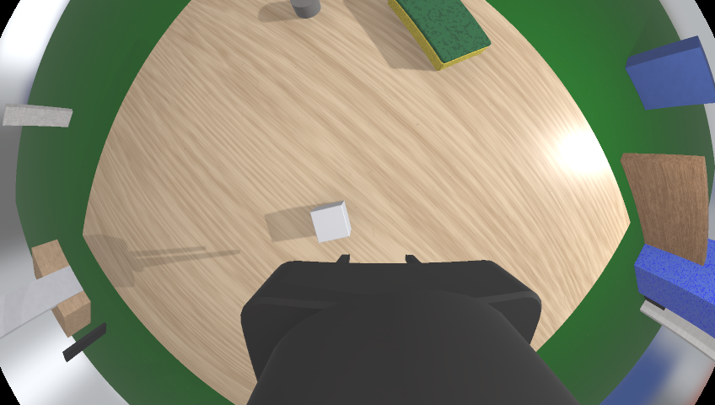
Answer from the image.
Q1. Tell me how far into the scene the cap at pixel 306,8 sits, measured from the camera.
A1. 19.9 cm

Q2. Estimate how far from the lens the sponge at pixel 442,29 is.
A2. 19.2 cm

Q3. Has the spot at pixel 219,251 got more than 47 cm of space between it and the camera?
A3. no

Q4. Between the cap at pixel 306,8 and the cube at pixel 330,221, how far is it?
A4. 22.7 cm

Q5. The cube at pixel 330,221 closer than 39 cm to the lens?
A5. yes

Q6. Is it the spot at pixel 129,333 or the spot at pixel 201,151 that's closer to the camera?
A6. the spot at pixel 201,151

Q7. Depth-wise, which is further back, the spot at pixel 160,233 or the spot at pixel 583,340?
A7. the spot at pixel 583,340

